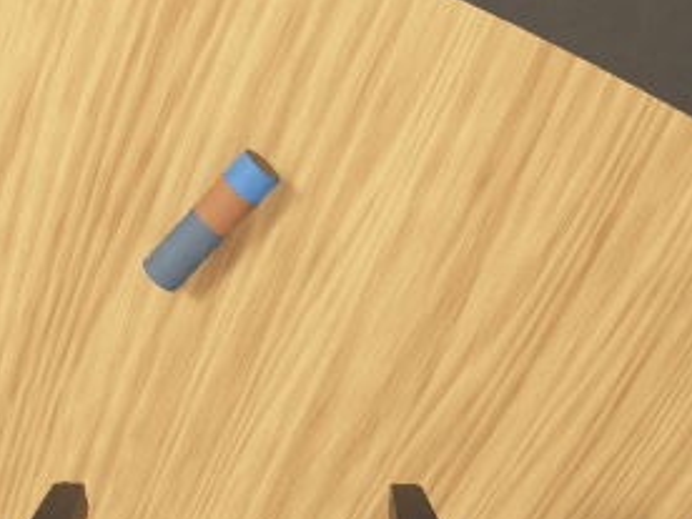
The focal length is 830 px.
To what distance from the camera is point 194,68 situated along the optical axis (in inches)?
9.44

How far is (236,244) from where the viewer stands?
0.265m

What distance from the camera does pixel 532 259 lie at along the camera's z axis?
10.94 inches

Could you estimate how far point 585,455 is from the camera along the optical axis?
31.7 centimetres

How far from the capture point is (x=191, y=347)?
0.279 m

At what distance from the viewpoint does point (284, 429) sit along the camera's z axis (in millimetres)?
297
